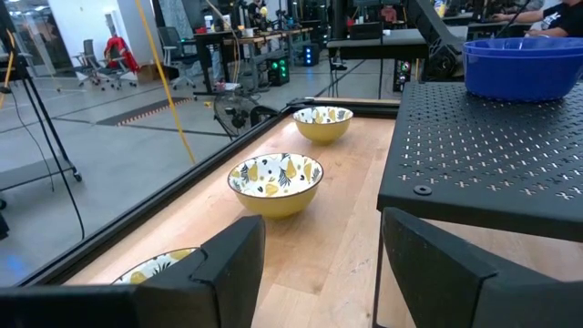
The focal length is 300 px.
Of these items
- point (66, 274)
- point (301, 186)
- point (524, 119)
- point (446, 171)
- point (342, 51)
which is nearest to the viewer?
point (446, 171)

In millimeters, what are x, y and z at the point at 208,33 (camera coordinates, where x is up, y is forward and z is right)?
(1812, 3972, -1161)

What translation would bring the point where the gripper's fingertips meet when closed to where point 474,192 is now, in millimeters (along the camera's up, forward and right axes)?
(4, 63, 97)

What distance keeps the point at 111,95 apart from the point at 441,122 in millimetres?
6063

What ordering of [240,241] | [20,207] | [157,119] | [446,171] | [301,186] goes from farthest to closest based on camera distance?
[157,119], [20,207], [301,186], [446,171], [240,241]

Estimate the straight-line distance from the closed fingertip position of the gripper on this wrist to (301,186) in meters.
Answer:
0.308

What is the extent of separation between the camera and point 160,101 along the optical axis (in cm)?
461.0

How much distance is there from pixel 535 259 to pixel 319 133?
370 mm

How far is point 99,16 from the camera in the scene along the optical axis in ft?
17.098

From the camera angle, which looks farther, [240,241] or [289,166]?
[289,166]

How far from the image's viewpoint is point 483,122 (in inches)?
10.70

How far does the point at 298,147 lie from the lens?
59.7 centimetres

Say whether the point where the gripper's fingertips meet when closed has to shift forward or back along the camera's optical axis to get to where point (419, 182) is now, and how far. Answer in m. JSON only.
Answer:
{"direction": "forward", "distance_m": 0.077}

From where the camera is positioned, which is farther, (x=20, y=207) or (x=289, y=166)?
(x=20, y=207)

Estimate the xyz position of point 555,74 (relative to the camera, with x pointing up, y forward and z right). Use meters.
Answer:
(0.093, 0.292, 0.262)

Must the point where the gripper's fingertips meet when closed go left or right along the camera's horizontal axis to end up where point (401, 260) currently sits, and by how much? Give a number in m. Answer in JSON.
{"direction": "right", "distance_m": 0.023}

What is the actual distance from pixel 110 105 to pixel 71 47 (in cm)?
179.9

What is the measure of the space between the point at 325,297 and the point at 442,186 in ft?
0.521

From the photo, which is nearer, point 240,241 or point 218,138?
point 240,241

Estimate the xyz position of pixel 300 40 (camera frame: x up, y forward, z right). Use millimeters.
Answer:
(2517, 5854, 126)

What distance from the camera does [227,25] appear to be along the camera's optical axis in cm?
395.5

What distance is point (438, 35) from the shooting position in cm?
66.0

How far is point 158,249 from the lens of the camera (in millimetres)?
350

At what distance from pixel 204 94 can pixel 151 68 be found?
1960 millimetres

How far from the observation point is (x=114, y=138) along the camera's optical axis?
10.565 ft

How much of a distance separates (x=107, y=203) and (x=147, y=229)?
79.19 inches

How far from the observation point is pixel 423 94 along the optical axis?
0.358 metres
